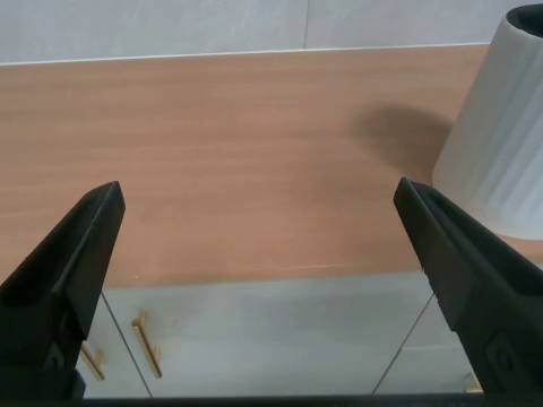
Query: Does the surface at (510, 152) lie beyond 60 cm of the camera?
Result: no
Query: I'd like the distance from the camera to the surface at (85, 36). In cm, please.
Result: 73.1 cm
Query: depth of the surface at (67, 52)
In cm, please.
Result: 74.6 cm
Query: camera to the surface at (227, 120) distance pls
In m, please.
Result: 0.581 m
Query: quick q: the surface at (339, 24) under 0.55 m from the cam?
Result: no
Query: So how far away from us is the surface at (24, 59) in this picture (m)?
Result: 0.741 m
